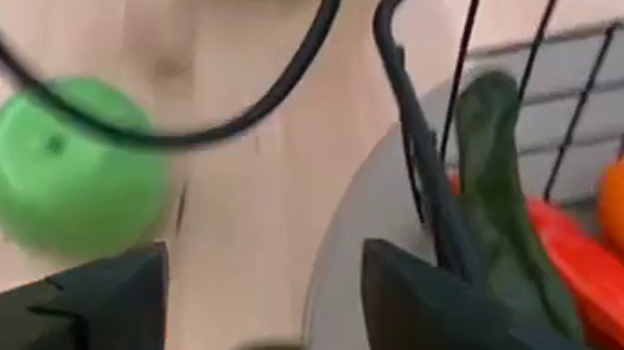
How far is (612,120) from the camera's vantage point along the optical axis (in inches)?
11.41

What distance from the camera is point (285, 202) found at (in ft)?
0.88

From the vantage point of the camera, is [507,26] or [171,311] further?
[507,26]

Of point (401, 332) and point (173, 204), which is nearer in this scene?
point (401, 332)

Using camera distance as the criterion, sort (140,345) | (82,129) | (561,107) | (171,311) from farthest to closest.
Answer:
(561,107), (171,311), (82,129), (140,345)

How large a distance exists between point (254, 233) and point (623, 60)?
19.6 centimetres

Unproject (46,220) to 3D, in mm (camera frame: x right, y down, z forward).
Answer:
(-96, 17, 201)

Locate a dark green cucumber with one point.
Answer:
(503, 211)

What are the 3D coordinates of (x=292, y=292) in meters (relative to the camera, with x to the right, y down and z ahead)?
(-0.009, 0.049, 0.247)

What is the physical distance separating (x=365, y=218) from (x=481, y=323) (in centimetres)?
18.7

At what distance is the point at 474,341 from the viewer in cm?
7.4

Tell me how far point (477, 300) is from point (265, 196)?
188 mm

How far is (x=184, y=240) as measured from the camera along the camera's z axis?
10.06 inches

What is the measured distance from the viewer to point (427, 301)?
0.277 ft

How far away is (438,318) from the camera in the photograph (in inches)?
3.18

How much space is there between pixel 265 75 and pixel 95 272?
9.14 inches

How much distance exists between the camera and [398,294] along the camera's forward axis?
91 millimetres

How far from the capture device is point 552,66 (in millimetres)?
307
